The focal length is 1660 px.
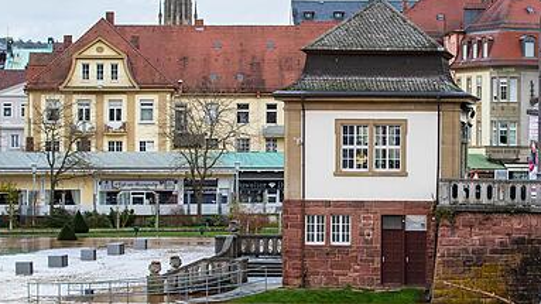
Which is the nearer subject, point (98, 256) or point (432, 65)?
point (432, 65)

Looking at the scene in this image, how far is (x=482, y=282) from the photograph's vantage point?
164 ft

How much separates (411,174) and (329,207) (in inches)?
109

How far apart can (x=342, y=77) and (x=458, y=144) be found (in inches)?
166

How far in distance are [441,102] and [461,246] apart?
4687mm

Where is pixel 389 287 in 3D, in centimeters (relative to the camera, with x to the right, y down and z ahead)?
(369, 422, 5168)

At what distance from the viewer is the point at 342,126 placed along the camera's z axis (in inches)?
2055

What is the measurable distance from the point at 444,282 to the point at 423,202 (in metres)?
3.06

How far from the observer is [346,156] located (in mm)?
52101

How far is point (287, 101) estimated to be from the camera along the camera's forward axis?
5188 centimetres

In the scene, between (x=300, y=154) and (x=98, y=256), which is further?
(x=98, y=256)

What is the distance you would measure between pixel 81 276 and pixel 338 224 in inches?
535

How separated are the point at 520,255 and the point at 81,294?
14.7 meters

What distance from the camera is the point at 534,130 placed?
179 ft

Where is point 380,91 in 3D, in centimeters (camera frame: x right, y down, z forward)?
(343, -189, 5169)

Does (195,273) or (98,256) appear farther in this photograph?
(98,256)

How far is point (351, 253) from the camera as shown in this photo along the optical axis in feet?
170

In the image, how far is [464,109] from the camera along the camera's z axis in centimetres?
5375

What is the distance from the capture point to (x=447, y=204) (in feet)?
165

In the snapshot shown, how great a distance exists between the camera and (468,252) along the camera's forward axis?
164ft

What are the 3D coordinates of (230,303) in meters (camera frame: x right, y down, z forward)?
(-1.21, 4.62, 51.03)
